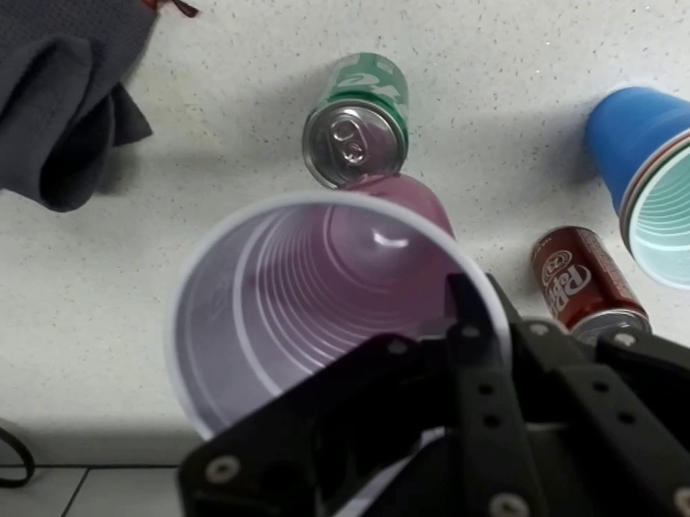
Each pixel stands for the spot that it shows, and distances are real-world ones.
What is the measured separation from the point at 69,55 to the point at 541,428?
0.36m

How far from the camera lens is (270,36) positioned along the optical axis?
35.4cm

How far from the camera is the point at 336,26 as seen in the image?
1.137 feet

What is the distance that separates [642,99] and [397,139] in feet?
0.55

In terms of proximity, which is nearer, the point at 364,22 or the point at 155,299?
the point at 364,22

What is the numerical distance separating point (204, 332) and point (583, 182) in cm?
32.1

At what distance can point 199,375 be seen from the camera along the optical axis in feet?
0.54

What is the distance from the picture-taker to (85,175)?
372mm

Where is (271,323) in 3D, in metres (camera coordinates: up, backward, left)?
(-0.024, -0.195, 0.027)

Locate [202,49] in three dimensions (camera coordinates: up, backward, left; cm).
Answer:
(14.1, -36.4, 9.6)

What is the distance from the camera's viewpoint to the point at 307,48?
356 mm

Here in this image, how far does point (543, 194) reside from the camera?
39.4 cm

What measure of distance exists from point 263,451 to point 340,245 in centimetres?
14.4

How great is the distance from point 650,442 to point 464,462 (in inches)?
1.17

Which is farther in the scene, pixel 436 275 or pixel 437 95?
pixel 437 95

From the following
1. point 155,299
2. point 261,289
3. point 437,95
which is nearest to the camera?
point 261,289

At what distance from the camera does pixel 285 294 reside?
20.3cm

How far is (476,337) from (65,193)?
13.30 inches

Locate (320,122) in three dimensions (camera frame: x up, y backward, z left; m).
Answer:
(0.069, -0.270, 0.012)

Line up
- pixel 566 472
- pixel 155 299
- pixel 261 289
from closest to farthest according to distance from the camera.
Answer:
pixel 566 472, pixel 261 289, pixel 155 299

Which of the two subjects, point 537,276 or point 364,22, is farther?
point 537,276

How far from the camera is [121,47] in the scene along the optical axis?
13.81 inches

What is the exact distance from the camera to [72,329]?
522 mm
